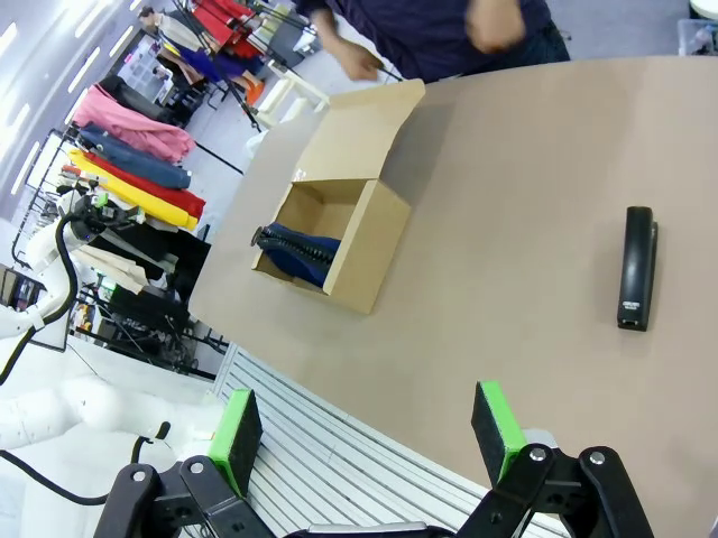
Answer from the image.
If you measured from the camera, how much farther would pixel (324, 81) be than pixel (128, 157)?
Depth difference is 1.38 metres.

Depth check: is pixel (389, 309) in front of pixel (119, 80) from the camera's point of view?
yes

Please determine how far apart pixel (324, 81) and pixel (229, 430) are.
About 3.44 metres apart.

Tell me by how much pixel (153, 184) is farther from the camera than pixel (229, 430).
About 1.72 metres further away.

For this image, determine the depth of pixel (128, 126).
I'd say 1.78 metres.

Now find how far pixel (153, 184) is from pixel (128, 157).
I get 0.19 metres.

